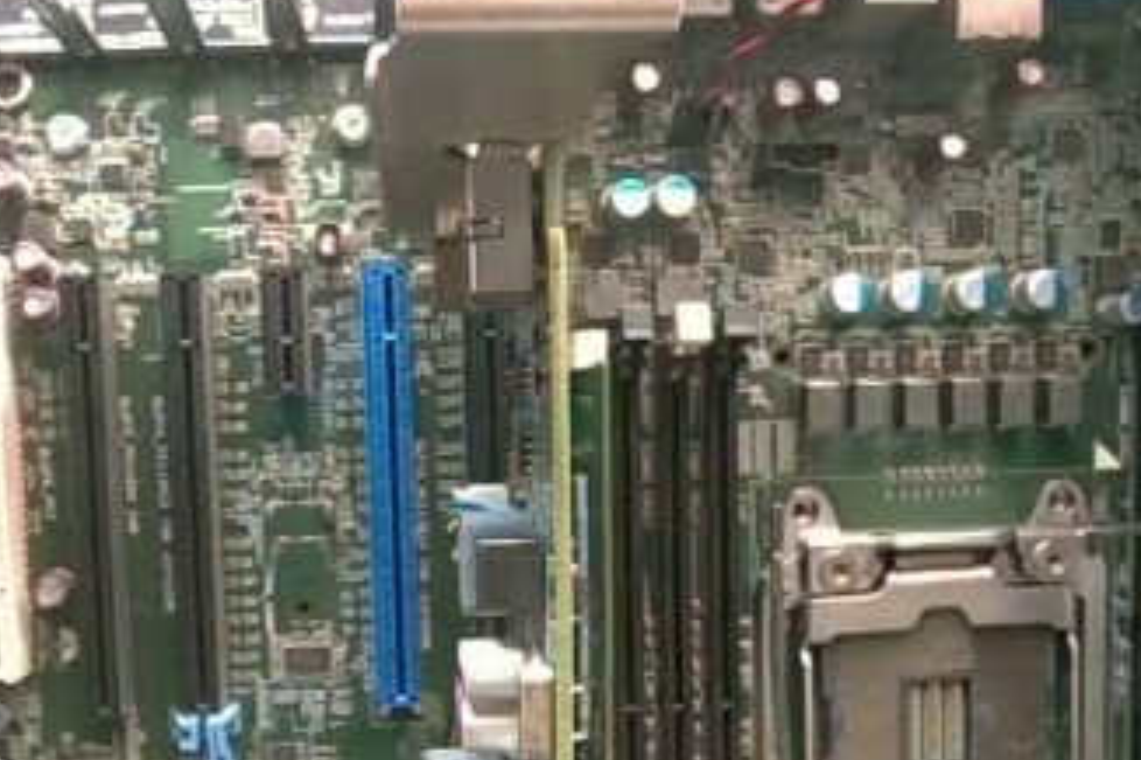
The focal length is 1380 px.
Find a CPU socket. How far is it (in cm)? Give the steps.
Pixel: (929, 674)
Edges: (765, 724), (1104, 714)
Size in the image = √((1104 − 765)² + (724 − 714)²) = 339 px
Physical size ≈ 7.6 cm
Distance = focal length × physical size / size in the image = 1380 × 7.6 / 339 = 30.9 cm
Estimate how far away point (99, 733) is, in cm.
29.2
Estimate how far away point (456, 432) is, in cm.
28.8
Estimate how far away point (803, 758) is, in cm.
29.5
